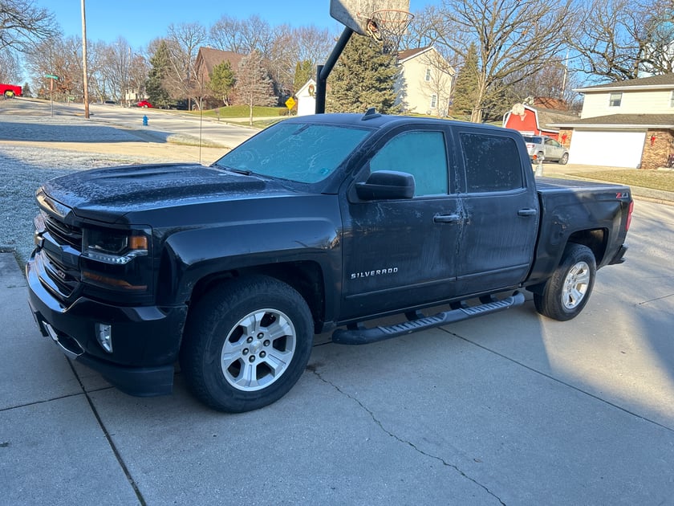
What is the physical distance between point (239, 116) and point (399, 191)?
67472 millimetres

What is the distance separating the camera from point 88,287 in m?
2.96

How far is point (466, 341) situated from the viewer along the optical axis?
4938 mm

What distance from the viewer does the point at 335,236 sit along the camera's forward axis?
3516mm

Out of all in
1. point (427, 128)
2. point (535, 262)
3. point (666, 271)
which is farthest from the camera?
point (666, 271)

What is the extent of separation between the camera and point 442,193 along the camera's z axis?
165 inches

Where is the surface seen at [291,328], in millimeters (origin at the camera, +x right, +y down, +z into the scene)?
(-293, 484, 3447)

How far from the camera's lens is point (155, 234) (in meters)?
2.85

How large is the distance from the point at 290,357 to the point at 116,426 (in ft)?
3.65

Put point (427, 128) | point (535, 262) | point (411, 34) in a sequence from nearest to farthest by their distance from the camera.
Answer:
point (427, 128), point (535, 262), point (411, 34)

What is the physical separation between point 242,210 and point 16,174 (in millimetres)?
9661

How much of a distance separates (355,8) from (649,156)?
28255 millimetres

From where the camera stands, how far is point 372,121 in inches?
161

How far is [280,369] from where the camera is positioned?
3.48 m

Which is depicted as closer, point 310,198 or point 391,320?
point 310,198

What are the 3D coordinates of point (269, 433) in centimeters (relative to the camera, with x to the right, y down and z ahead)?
(-41, 109, 323)

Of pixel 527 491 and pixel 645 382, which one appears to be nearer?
pixel 527 491

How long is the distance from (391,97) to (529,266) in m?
42.7

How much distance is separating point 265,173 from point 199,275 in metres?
1.35

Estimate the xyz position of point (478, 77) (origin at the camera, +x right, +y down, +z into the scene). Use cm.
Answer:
(836, -1035, 3153)

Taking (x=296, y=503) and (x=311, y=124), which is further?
(x=311, y=124)

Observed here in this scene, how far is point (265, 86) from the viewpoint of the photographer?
6912 cm

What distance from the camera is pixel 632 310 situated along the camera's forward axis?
20.6 feet
